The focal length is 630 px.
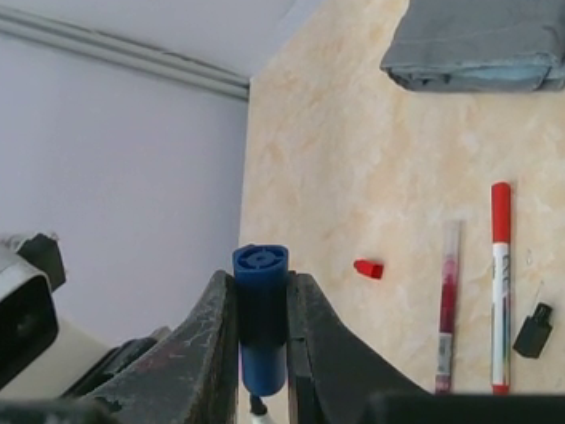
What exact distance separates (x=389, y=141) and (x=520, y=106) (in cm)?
15.9

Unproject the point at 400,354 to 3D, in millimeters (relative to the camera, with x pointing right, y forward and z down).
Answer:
(95, 502, 114)

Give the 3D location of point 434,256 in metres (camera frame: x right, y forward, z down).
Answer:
(0.118, 0.488, 0.035)

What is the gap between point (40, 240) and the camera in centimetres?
23.2

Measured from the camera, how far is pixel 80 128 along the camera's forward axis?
0.890 m

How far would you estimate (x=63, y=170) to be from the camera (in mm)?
863

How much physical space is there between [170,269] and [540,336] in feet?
1.981

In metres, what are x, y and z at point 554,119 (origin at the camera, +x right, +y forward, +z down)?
(0.177, 0.406, -0.060)

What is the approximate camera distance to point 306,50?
793 mm

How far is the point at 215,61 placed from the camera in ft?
3.216

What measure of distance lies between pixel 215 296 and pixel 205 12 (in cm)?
79.6

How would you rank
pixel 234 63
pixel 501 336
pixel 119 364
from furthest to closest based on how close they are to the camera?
pixel 234 63 > pixel 501 336 > pixel 119 364

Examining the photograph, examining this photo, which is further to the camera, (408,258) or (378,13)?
(378,13)

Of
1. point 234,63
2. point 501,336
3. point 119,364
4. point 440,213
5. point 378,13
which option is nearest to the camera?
point 119,364

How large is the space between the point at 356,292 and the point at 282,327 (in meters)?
0.447

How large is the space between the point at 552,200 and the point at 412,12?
0.225 metres

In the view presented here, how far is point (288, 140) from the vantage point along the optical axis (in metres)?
0.785

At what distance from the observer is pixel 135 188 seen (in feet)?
2.958

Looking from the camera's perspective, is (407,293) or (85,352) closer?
(85,352)

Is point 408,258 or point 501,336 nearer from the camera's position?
point 501,336

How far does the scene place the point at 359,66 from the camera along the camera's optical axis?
0.657 meters

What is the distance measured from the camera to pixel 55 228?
836 millimetres

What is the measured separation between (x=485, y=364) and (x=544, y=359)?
1.96 inches
